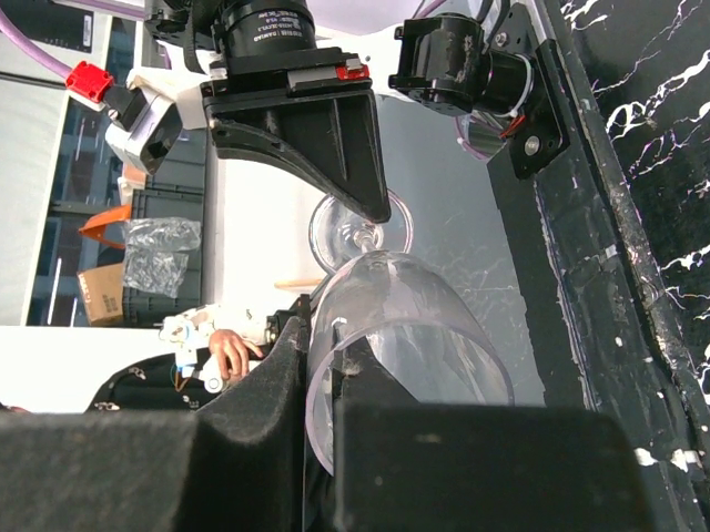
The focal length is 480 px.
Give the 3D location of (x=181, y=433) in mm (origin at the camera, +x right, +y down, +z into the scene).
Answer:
(-12, 12, 34)

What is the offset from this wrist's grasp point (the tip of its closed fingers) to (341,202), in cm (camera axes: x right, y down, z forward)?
(0.0, -6.0, 15.7)

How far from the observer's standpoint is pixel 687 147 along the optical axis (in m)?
0.351

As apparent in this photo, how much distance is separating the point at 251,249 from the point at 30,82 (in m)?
1.672

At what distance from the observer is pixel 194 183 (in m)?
2.426

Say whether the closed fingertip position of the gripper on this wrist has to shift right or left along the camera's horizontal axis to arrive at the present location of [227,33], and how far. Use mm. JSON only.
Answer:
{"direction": "left", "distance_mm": 70}

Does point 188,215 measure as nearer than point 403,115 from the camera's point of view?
No

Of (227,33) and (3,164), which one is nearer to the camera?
(227,33)

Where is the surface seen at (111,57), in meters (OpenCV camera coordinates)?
(-1.502, -1.291, 2.947)

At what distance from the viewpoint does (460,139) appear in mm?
620

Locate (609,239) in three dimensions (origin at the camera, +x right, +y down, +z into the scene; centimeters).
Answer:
(21.8, -2.2, 41.1)

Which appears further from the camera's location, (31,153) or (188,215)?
(31,153)

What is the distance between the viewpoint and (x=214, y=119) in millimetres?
271

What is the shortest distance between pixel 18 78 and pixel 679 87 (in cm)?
328.4

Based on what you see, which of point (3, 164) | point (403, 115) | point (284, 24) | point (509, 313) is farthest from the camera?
point (3, 164)

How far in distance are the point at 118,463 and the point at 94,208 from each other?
9.705 feet

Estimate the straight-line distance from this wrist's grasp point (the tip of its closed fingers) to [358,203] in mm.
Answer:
160

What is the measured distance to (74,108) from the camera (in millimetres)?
2766

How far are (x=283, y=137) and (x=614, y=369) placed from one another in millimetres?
324

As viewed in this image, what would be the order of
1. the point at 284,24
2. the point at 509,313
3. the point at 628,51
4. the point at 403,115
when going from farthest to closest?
the point at 403,115 → the point at 509,313 → the point at 628,51 → the point at 284,24

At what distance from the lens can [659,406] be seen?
360 mm

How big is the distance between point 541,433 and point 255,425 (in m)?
0.046

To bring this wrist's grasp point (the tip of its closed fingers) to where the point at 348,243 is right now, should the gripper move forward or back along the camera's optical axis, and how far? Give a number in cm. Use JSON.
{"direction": "forward", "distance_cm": 16.9}

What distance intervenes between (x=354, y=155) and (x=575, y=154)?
26.4cm

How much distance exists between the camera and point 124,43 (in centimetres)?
300.9

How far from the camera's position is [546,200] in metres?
0.482

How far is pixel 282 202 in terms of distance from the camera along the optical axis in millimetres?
2525
